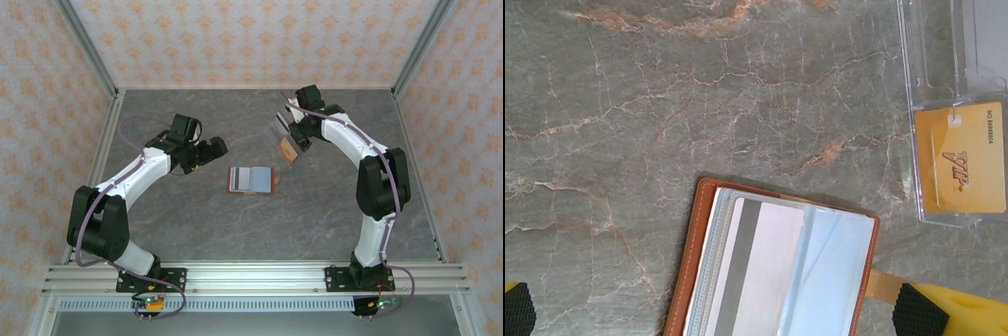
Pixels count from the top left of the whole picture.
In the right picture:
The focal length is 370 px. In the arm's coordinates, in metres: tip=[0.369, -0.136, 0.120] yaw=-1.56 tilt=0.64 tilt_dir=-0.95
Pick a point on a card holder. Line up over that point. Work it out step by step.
Card holder: pixel (774, 286)
Spot straight below the gripper: (603, 213)
Error right in the picture ≈ 0.100 m
Error up in the picture ≈ -0.057 m
Picture right, in the arm's axes = (cos(yaw), sin(yaw)) = (cos(-1.56), sin(-1.56)) = (0.011, -1.000)
Picture up, in the arm's axes = (-sin(yaw), cos(yaw)) = (1.000, 0.011)
Move = error right × picture right + error up × picture up = 0.100 × (0.011, -1.000) + (-0.057) × (1.000, 0.011) = (-0.056, -0.101) m
Target = tip + move = (0.369, -0.136) + (-0.056, -0.101) = (0.313, -0.237) m
Distance to move = √((-0.056)² + (-0.101)²) = 0.115 m
Lined up before moving (within 0.02 m)? 0.115 ≥ 0.02, so no
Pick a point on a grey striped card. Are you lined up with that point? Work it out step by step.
Grey striped card: pixel (755, 283)
Spot straight below the gripper: (603, 213)
Error right in the picture ≈ 0.085 m
Error up in the picture ≈ -0.052 m
Picture right, in the arm's axes = (cos(yaw), sin(yaw)) = (cos(-1.56), sin(-1.56)) = (0.011, -1.000)
Picture up, in the arm's axes = (-sin(yaw), cos(yaw)) = (1.000, 0.011)
Move = error right × picture right + error up × picture up = 0.085 × (0.011, -1.000) + (-0.052) × (1.000, 0.011) = (-0.051, -0.086) m
Target = tip + move = (0.369, -0.136) + (-0.051, -0.086) = (0.318, -0.222) m
Distance to move = √((-0.051)² + (-0.086)²) = 0.100 m
Lined up (within 0.02 m)? 0.100 ≥ 0.02, so no
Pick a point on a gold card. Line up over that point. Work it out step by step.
Gold card: pixel (964, 157)
Spot straight below the gripper: (603, 213)
Error right in the picture ≈ 0.264 m
Error up in the picture ≈ 0.015 m
Picture right, in the arm's axes = (cos(yaw), sin(yaw)) = (cos(-1.56), sin(-1.56)) = (0.011, -1.000)
Picture up, in the arm's axes = (-sin(yaw), cos(yaw)) = (1.000, 0.011)
Move = error right × picture right + error up × picture up = 0.264 × (0.011, -1.000) + 0.015 × (1.000, 0.011) = (0.018, -0.264) m
Target = tip + move = (0.369, -0.136) + (0.018, -0.264) = (0.387, -0.400) m
Distance to move = √(0.018² + (-0.264)²) = 0.265 m
Lined up before moving (within 0.02 m)? 0.265 ≥ 0.02, so no
